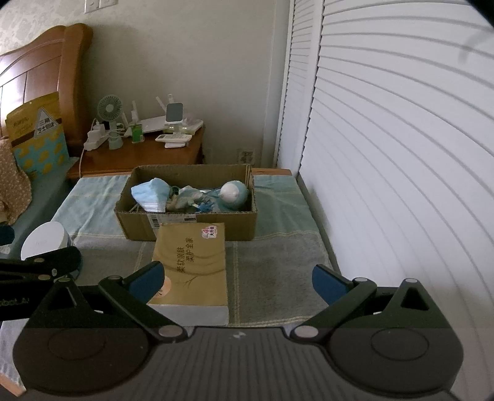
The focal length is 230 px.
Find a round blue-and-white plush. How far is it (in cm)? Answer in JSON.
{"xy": [233, 194], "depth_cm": 36.7}
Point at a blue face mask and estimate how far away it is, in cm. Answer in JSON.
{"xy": [151, 197], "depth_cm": 32.0}
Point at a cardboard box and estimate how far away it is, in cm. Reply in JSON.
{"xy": [188, 217], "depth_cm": 33.2}
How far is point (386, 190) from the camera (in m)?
0.233
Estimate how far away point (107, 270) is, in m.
0.313
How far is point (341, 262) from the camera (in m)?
0.346
